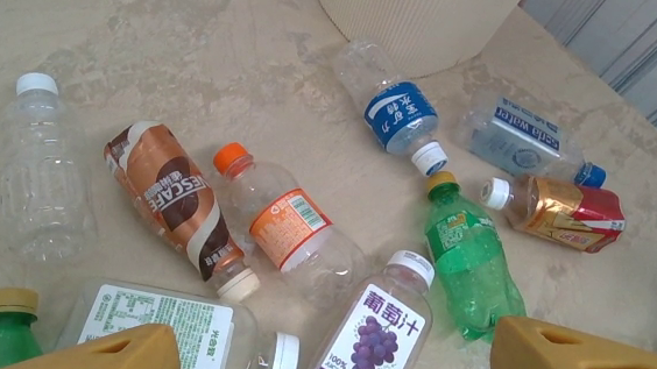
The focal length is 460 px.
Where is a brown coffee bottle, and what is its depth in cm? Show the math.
Position in the image: (169, 194)
Opposite edges: (126, 128), (242, 298)
Size in the image = sqrt((242 - 126)**2 + (298 - 128)**2) = 206 px
Physical size ~ 16.2 cm
Distance = focal length * physical size / size in the image = 460 * 16.2 / 206 = 36.2 cm
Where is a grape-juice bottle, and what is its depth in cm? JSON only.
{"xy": [373, 346], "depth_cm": 33.4}
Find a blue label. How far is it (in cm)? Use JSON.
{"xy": [400, 116], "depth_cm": 44.2}
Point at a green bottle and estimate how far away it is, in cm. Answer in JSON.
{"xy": [472, 258], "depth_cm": 37.6}
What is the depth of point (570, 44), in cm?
74.0
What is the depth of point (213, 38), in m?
0.520
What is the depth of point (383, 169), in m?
0.474
